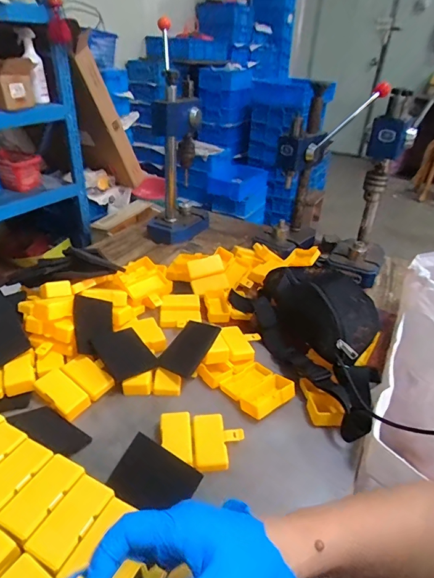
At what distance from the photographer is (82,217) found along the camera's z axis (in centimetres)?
160.8

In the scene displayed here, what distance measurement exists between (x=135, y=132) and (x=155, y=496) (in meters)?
2.187

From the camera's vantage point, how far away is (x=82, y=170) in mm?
1545

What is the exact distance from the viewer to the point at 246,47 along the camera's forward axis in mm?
2465

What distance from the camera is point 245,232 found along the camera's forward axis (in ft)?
3.709

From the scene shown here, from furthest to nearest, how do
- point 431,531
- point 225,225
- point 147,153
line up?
point 147,153, point 225,225, point 431,531

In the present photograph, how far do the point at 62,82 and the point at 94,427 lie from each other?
1.282m

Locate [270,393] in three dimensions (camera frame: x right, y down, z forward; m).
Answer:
(0.084, 0.164, 0.601)

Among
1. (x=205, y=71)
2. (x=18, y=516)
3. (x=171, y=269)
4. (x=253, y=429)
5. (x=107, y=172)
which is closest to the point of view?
(x=18, y=516)

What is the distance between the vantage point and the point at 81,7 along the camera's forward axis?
5.307 ft

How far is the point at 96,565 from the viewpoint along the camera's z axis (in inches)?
8.80

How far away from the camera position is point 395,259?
1066 millimetres

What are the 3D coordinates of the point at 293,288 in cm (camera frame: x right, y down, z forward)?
(14.3, -0.2, 71.2)

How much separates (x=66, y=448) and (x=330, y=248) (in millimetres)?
796

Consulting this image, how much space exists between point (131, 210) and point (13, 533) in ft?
4.794

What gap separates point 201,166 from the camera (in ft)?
6.964

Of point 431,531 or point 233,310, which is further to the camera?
point 233,310

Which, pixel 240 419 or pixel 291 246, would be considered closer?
pixel 240 419

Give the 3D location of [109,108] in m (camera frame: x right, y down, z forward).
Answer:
(-0.421, -0.706, 1.496)

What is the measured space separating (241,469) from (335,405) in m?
0.172

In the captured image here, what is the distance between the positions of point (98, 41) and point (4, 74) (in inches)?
25.35

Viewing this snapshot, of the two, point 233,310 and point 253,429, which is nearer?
point 253,429

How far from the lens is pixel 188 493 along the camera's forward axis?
44.7 centimetres
